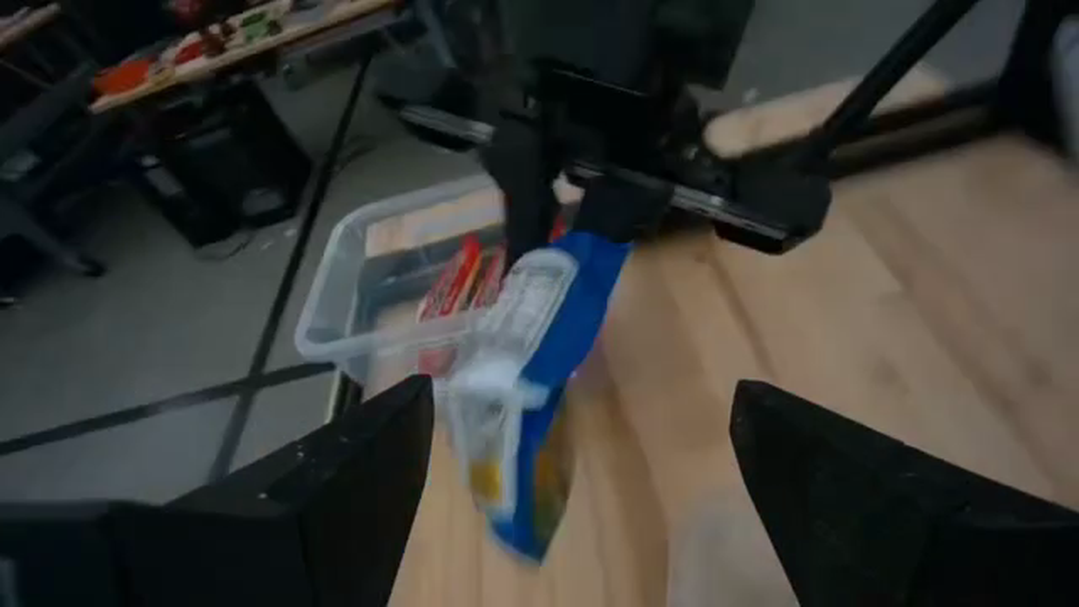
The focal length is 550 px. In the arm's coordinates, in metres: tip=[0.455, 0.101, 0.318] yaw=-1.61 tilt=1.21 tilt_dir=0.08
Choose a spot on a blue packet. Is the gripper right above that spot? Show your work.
Blue packet: at (531, 380)
Spot straight below the gripper: below the picture
Error right in the picture ≈ -0.030 m
Error up in the picture ≈ 0.055 m
Picture right, in the arm's axes = (cos(yaw), sin(yaw)) = (cos(-1.61), sin(-1.61)) = (-0.039, -0.999)
Picture up, in the arm's axes = (-sin(yaw), cos(yaw)) = (0.999, -0.039)
Move = error right · picture right + error up · picture up = -0.030 · (-0.039, -0.999) + 0.055 · (0.999, -0.039) = (0.056, 0.028) m
Target = tip + move = (0.455, 0.101) + (0.056, 0.028) = (0.511, 0.129) m
Distance to move = √(0.056² + 0.028²) = 0.063 m
Lined up (within 0.02 m)? 0.063 ≥ 0.02, so no
